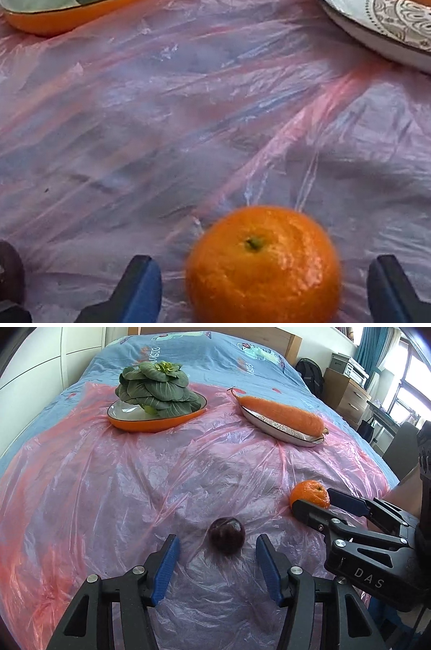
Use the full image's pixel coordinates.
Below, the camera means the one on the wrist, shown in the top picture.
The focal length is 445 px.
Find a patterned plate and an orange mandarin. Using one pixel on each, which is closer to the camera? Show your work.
Patterned plate: pixel (427, 33), depth ≈ 21.9 cm
Orange mandarin: pixel (263, 293), depth ≈ 10.7 cm
Compare the depths: 10.7 < 21.9
Closer to the camera: orange mandarin
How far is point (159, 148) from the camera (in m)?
0.172
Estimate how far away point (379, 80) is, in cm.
19.2
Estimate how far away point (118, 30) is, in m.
0.223
